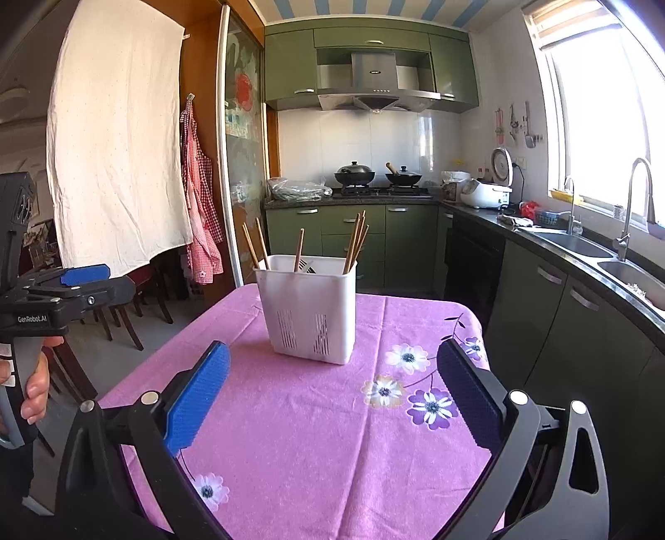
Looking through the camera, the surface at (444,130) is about 1.97 meters away.
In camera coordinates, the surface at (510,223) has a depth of 0.95 meters.
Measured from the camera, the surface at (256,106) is 1.57 meters away.
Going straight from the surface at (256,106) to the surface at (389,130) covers 1.18 meters.
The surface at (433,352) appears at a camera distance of 0.40 meters.
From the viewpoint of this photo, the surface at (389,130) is 2.02 meters away.
